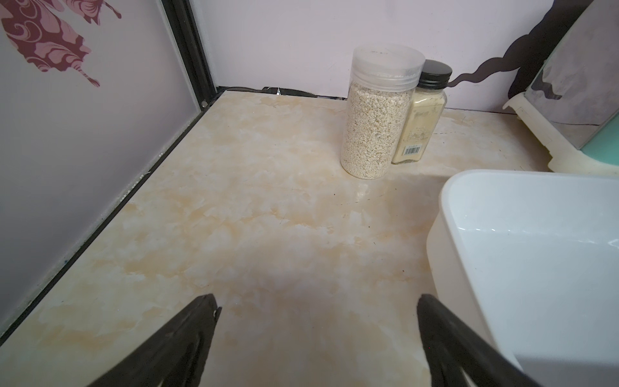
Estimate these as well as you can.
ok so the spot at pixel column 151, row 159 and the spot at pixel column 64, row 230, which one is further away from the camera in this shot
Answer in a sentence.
The spot at pixel column 151, row 159 lies farther out.
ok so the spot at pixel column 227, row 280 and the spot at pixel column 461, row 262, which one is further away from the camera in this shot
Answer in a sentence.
The spot at pixel column 227, row 280 lies farther out.
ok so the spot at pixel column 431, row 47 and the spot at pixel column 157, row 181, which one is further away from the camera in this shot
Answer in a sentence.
The spot at pixel column 431, row 47 lies farther out.
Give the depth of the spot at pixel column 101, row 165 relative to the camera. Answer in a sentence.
That's 280 millimetres.
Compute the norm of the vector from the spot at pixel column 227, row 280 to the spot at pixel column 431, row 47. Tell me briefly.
About 439 millimetres.
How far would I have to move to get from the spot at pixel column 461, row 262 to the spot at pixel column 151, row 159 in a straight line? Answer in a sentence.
It comes to 425 millimetres.
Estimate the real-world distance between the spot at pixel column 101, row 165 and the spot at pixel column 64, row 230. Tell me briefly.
Approximately 81 millimetres.
